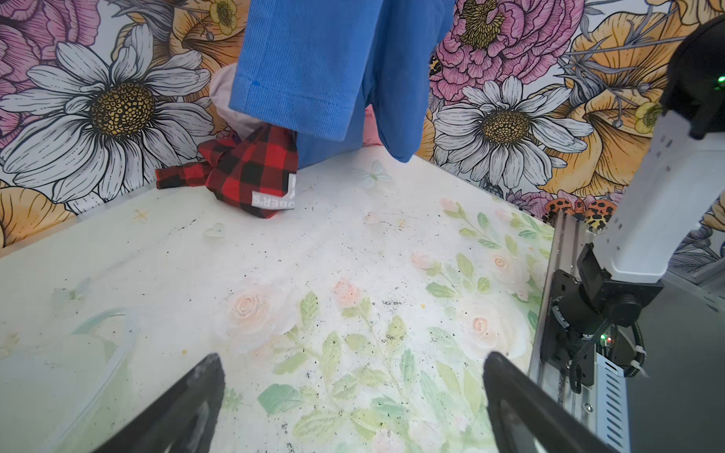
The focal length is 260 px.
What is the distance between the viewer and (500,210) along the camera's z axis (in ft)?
2.125

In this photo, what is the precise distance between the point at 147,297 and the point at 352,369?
0.308m

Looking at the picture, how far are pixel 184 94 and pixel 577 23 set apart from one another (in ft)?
2.540

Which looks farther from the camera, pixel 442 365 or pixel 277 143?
pixel 277 143

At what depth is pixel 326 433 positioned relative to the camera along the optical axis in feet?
1.031

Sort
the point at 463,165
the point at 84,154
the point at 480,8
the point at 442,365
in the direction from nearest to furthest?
the point at 442,365
the point at 84,154
the point at 480,8
the point at 463,165

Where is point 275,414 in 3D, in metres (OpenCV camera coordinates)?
(-0.103, 0.209, 0.317)

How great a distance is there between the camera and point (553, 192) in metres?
0.675

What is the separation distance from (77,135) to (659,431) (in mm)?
959

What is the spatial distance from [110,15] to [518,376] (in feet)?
2.022

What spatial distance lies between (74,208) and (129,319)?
26.5 cm

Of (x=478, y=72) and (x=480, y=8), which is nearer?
(x=480, y=8)

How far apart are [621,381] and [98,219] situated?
0.881 meters

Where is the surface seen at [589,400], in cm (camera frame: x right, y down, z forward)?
(32.4, 23.2, 39.4)

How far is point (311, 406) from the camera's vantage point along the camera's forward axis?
328 mm

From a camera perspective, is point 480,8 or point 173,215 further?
point 480,8

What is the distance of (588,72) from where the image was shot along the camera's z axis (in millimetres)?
530

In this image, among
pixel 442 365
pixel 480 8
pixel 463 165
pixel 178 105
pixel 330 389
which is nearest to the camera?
pixel 330 389

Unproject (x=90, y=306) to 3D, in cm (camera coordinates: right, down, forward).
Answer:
(-37.4, 10.3, 35.5)

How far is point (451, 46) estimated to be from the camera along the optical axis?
25.08 inches

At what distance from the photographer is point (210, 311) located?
14.89 inches

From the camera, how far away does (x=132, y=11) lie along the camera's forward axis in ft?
1.290

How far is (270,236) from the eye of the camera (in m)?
0.477
